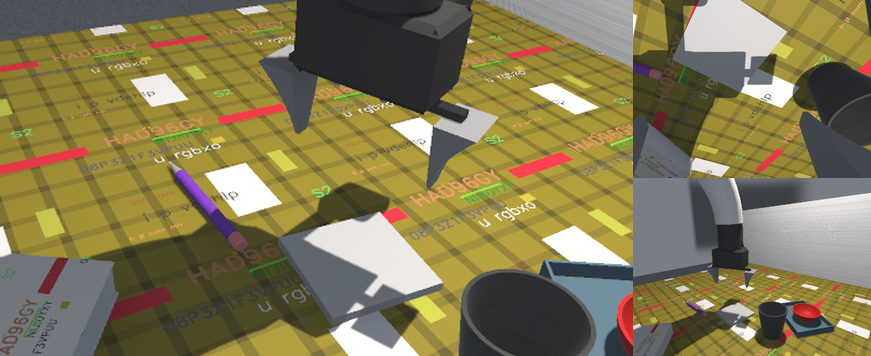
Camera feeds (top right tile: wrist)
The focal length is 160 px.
lateral correction for the cup:
Right
the cup approach depth from fingertips:
60 millimetres
